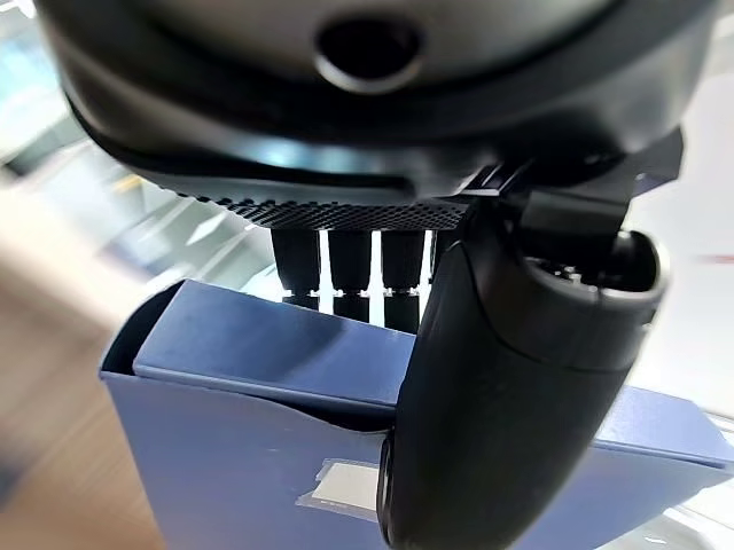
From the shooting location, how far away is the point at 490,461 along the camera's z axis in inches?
2.82

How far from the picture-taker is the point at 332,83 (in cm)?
5.0

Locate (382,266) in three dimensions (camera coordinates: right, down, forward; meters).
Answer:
(-0.001, -0.009, 0.145)

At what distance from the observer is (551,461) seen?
0.229ft

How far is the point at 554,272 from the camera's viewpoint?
0.06 meters

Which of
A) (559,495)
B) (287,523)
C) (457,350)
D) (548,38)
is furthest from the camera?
(287,523)

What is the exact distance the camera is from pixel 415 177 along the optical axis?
0.06 m

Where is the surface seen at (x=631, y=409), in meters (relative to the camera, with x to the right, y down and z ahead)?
(0.100, 0.049, 0.142)

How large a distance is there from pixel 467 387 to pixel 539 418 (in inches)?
0.56

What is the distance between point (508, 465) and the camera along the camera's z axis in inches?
2.80

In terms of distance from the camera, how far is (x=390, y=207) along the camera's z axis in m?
0.09

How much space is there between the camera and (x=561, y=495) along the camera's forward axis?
0.14 meters

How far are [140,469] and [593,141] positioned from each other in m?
0.16

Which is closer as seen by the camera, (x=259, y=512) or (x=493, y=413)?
(x=493, y=413)

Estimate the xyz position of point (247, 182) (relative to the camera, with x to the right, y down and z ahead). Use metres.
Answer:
(-0.025, -0.019, 0.063)

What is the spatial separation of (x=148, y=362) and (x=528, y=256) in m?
0.09

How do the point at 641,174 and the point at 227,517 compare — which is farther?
the point at 227,517

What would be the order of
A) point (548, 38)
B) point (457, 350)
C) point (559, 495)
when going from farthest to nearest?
1. point (559, 495)
2. point (457, 350)
3. point (548, 38)

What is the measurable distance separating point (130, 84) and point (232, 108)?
0.043 ft

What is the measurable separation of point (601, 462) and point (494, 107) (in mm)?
138

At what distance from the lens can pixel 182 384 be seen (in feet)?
0.30

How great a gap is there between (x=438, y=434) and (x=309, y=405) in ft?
0.13

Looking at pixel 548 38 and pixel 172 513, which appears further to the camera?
pixel 172 513
